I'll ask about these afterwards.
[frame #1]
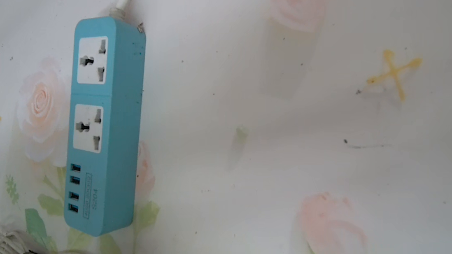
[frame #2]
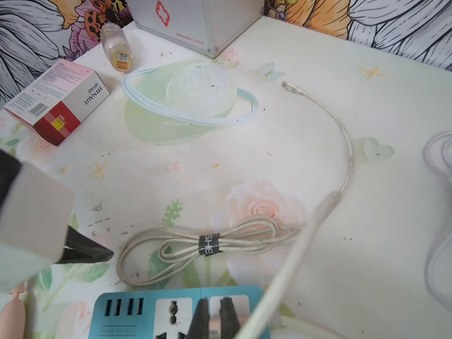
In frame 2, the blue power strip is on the left.
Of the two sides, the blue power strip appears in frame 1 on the left.
